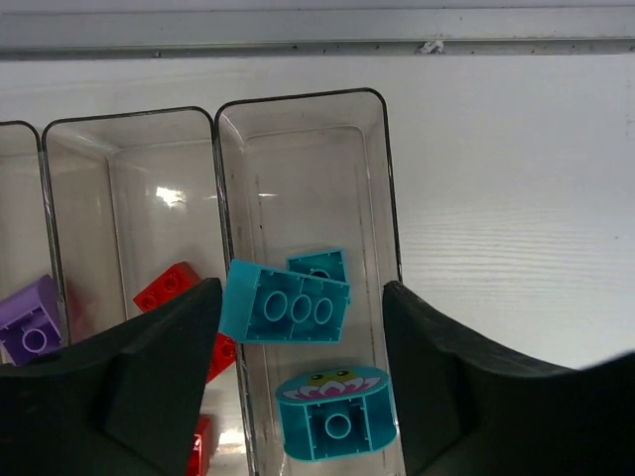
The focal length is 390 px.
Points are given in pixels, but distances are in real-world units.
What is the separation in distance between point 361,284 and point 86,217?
0.519ft

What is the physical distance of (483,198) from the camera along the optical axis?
0.23m

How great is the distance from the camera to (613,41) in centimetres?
23.2

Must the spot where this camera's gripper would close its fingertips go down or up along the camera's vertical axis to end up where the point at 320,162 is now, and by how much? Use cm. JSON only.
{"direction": "up", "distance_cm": 6.6}

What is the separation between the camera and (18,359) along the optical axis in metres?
0.21

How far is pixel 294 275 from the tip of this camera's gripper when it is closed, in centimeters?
1.8

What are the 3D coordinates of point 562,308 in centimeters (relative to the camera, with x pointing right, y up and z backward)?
(15.3, -4.0, -23.7)

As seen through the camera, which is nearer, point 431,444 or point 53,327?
point 431,444

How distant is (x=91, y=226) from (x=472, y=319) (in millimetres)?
228

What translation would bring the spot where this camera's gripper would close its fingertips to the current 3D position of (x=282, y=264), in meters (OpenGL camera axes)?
(-0.013, 0.005, -0.084)

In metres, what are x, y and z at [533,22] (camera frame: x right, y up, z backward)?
(0.132, 0.133, -0.231)

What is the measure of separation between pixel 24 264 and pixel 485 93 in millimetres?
297

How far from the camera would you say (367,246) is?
0.23m

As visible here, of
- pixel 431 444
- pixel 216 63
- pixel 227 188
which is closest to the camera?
pixel 431 444

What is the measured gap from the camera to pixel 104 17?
0.762 feet

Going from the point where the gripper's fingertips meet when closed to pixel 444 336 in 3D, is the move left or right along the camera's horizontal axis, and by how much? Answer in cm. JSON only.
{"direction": "right", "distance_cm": 3.6}

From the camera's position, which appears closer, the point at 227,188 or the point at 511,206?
the point at 227,188

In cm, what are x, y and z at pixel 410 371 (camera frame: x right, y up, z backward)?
(2.7, -3.5, -10.6)

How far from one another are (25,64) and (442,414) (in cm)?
28.7

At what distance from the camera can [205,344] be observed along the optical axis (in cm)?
13.0

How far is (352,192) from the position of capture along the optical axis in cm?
23.3

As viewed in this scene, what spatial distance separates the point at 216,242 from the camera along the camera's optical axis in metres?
0.23

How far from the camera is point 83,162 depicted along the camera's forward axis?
204mm

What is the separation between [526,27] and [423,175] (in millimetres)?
109

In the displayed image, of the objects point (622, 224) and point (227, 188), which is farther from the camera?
point (622, 224)

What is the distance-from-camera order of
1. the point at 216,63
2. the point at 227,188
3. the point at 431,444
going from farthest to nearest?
1. the point at 216,63
2. the point at 227,188
3. the point at 431,444

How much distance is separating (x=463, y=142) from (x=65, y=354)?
226mm
